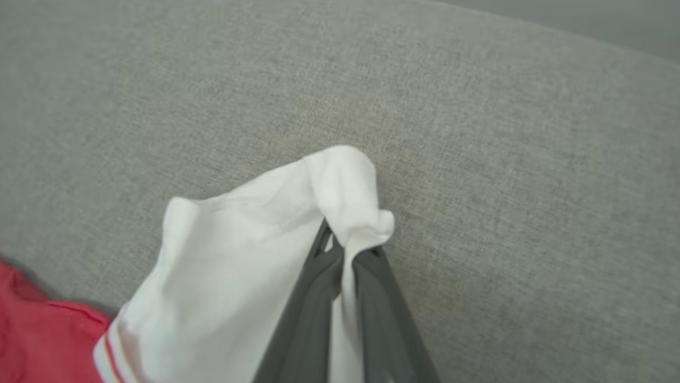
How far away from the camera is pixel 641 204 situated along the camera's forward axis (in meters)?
0.12

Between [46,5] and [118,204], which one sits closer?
[118,204]

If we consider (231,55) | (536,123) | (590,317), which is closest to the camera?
(590,317)

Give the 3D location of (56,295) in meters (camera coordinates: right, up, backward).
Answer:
(-0.145, -0.053, -0.134)

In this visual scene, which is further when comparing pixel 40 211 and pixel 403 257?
pixel 40 211

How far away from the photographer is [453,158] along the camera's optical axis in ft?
0.43

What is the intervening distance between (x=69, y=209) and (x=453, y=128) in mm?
204

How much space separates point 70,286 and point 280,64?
0.16 meters

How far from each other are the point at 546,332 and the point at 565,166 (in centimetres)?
7.1

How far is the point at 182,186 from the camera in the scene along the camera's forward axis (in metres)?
0.14

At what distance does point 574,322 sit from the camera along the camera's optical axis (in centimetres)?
10.7

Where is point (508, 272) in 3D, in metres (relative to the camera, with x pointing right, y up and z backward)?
(0.068, -0.033, -0.114)

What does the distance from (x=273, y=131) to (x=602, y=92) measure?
16.6 centimetres

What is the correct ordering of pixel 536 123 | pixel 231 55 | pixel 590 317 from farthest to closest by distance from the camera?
pixel 231 55 > pixel 536 123 > pixel 590 317

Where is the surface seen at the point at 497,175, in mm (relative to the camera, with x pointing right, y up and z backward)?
(70, 7, -127)

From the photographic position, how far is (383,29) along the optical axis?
0.16 meters

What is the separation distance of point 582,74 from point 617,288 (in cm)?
10.4

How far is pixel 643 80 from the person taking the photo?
0.14 metres

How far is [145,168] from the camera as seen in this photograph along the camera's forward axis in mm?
143

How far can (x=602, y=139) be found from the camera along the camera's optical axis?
0.13 metres

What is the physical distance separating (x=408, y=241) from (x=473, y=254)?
0.03m

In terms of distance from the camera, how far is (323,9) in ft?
0.56

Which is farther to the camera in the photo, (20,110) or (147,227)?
(20,110)
